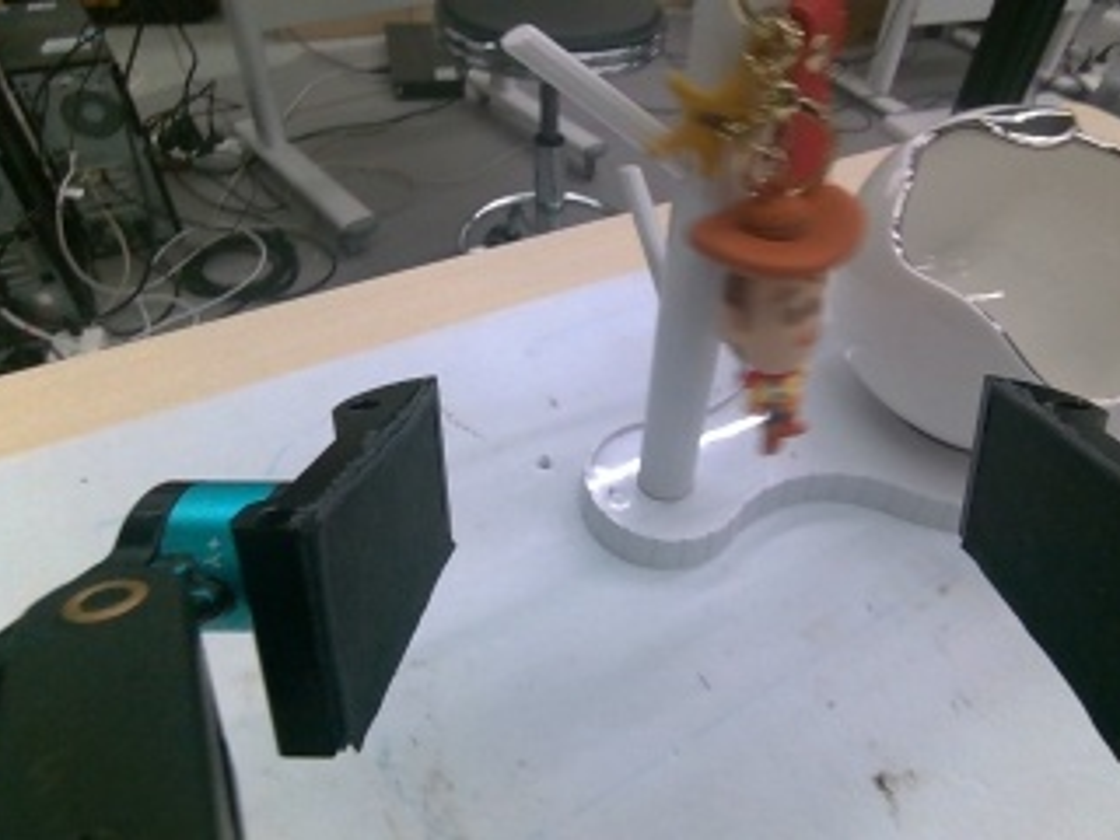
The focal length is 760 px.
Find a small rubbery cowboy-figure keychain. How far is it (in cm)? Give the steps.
Position in the image: (782, 236)
Opposite edges: (693, 236), (863, 219)
Size in pixels = √((863 − 693)² + (236 − 219)²) = 171 px
Physical size ≈ 4.3 cm
Distance = focal length × physical size ÷ size in pixels = 760 × 4.3 ÷ 171 = 19.1 cm
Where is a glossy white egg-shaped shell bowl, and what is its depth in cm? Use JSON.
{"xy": [1034, 271], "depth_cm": 31.6}
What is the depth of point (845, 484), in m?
0.285
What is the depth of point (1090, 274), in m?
0.304
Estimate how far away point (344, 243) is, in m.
1.427
